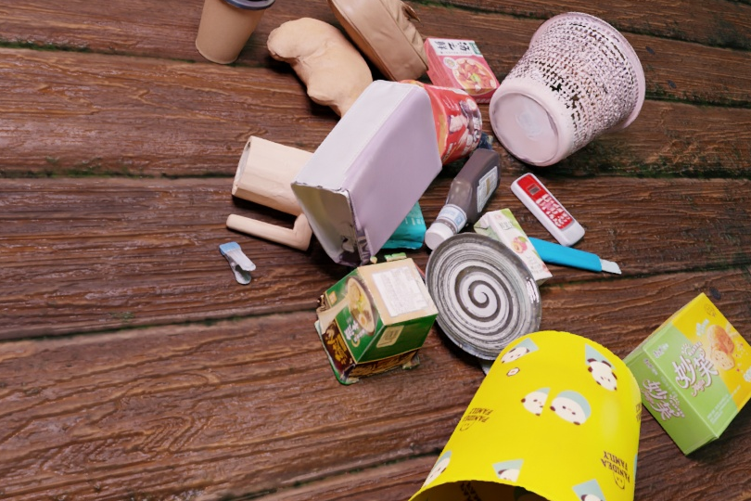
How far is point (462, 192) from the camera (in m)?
1.19
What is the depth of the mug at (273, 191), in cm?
106.1
